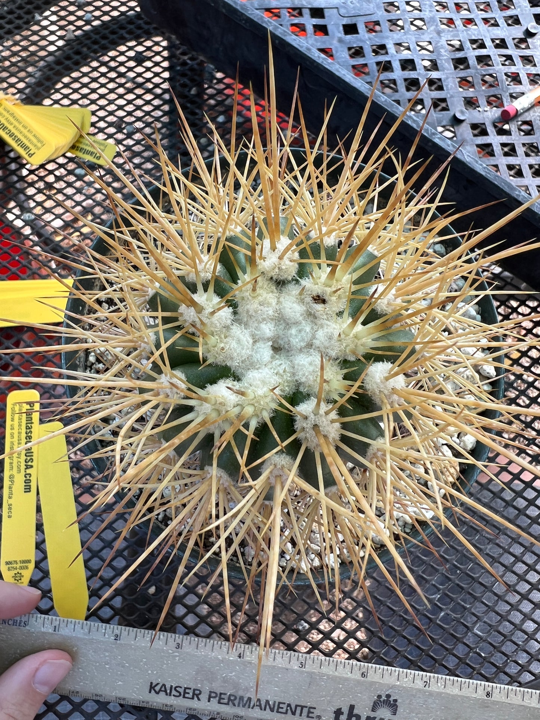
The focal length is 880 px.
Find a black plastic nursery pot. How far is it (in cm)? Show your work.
Location: (213, 563)
Opposite edges: (65, 318), (480, 469)
Span in pixels = √((480 - 65)² + (469 - 318)²) = 442 px
True span ≈ 20.2 cm
Depth = focal length · true span / span in pixels = 880 · 20.2 / 442 = 40.2 cm
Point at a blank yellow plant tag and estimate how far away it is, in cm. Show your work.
Location: (60, 526)
Opposite edges: (48, 423), (73, 618)
Span in pixels = √((73 - 48)² + (618 - 423)²) = 197 px
True span ≈ 9.5 cm
Depth = focal length · true span / span in pixels = 880 · 9.5 / 197 = 42.4 cm
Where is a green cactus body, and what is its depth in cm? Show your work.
Location: (280, 354)
Opposite edges: (258, 476), (299, 226)
Span in pixels = √((299 - 258)² + (476 - 226)²) = 253 px
True span ≈ 9.0 cm
Depth = focal length · true span / span in pixels = 880 · 9.0 / 253 = 31.3 cm
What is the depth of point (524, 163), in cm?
44.0
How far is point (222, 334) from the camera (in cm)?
31.3
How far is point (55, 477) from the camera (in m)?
0.435
